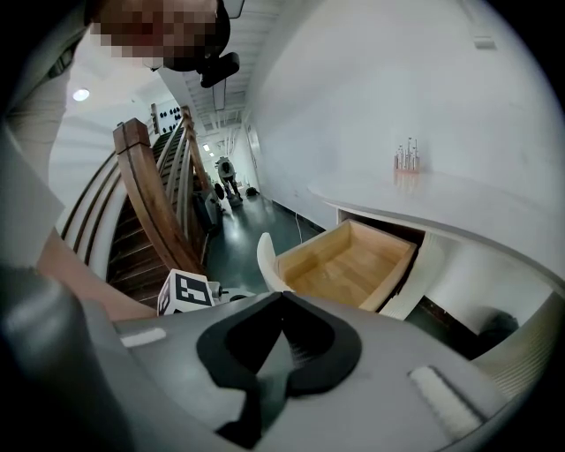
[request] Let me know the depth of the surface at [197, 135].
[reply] About 324 cm.
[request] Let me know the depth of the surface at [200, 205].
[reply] About 174 cm.
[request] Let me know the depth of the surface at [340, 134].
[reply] About 78 cm.
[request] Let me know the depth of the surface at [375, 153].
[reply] About 61 cm.
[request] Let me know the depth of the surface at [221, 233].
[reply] About 210 cm.
